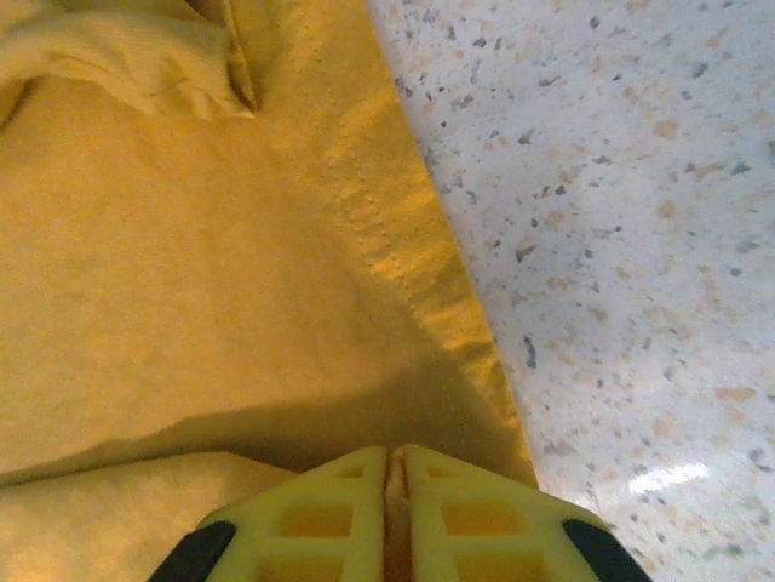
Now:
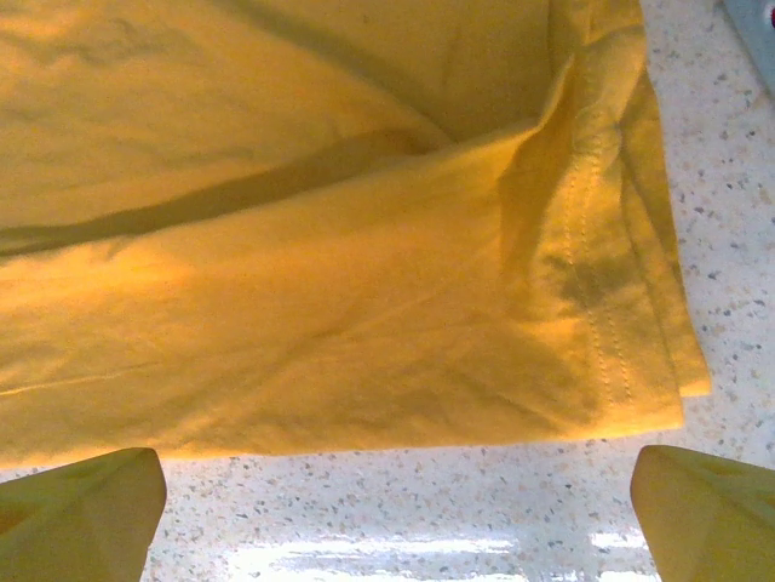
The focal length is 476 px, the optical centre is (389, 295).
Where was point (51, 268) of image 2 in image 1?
out of view
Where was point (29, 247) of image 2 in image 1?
out of view
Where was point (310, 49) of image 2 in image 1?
out of view
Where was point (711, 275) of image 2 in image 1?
[523, 139]
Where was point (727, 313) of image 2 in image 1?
[560, 190]
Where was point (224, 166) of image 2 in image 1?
out of view
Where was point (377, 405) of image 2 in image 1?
[155, 439]
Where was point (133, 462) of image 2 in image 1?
on the gripper
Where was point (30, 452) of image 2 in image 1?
out of view
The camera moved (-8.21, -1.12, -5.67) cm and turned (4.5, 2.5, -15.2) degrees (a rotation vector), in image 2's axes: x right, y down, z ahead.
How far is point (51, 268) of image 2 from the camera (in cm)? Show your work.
Match in image 1: out of view, so can't triangulate
Depth by eye ≈ 21.0 cm
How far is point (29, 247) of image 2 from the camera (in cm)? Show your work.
Match in image 1: out of view, so can't triangulate
Depth by eye ≈ 22.3 cm
